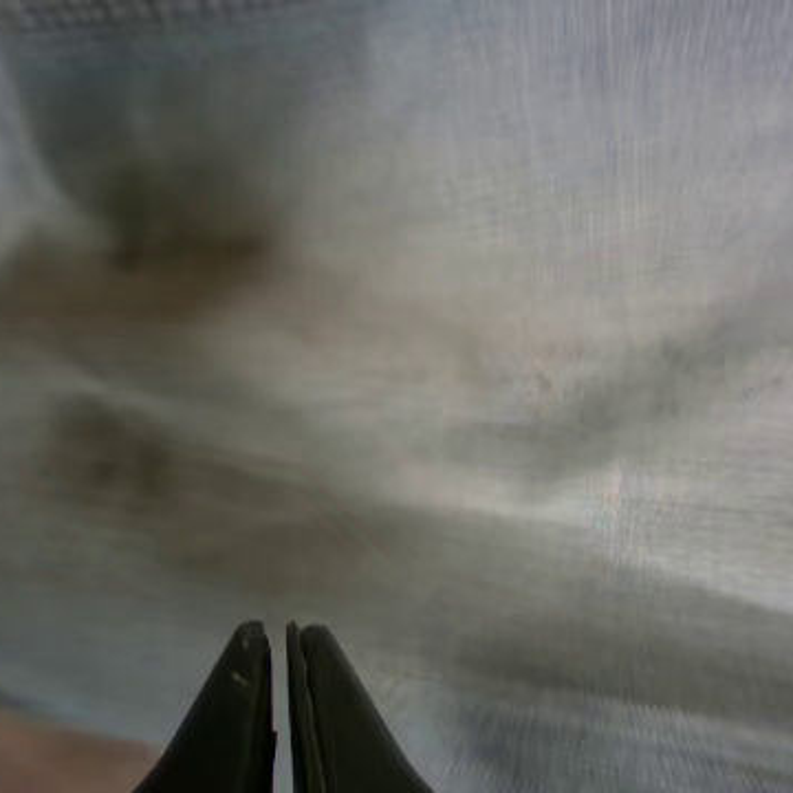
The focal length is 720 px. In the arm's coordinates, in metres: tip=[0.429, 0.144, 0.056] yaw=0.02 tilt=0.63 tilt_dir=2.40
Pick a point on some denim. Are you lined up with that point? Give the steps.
Denim: at (421, 322)
Spot straight below the gripper: (430, 560)
Gap right in the picture ≈ -0.002 m
Gap up in the picture ≈ 0.049 m
Picture right, in the arm's axes = (cos(yaw), sin(yaw)) = (cos(0.02), sin(0.02)) = (1.000, 0.020)
Picture up, in the arm's axes = (-sin(yaw), cos(yaw)) = (-0.020, 1.000)
Move = gap right · picture right + gap up · picture up = -0.002 · (1.000, 0.020) + 0.049 · (-0.020, 1.000) = (-0.003, 0.049) m
New position = tip + move = (0.429, 0.144) + (-0.003, 0.049) = (0.426, 0.193) m
Length of the move = √((-0.003)² + 0.049²) = 0.049 m
Lined up (within 0.02 m)? 0.049 ≥ 0.02, so no
